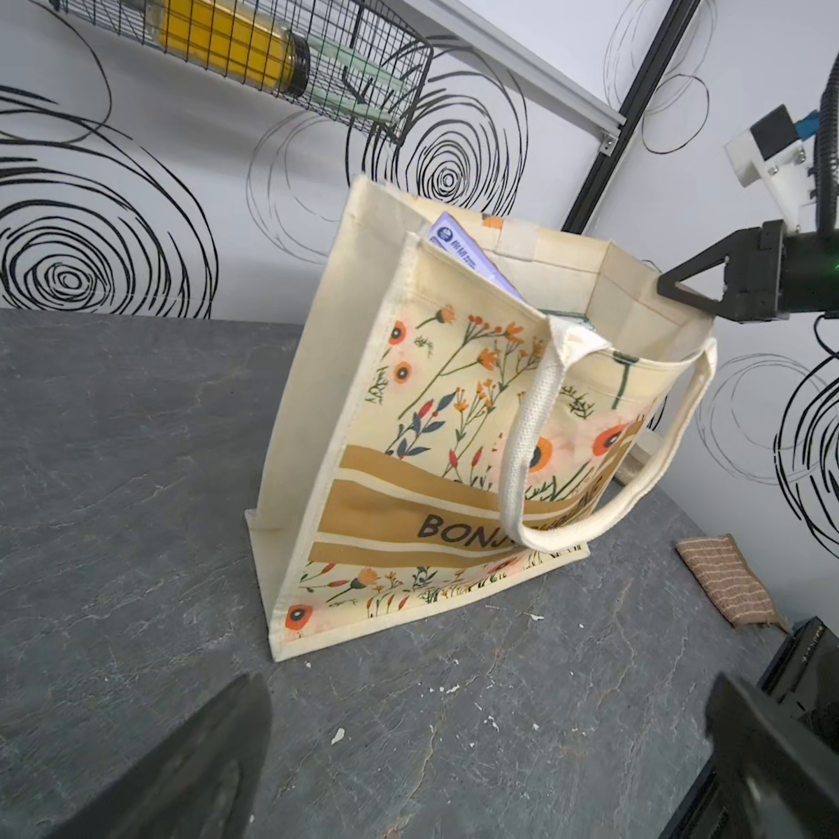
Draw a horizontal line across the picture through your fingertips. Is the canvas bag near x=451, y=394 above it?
yes
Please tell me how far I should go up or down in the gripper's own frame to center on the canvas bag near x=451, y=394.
2.1 centimeters down
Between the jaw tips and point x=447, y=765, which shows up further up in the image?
the jaw tips
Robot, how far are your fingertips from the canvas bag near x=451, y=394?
19.3 centimeters
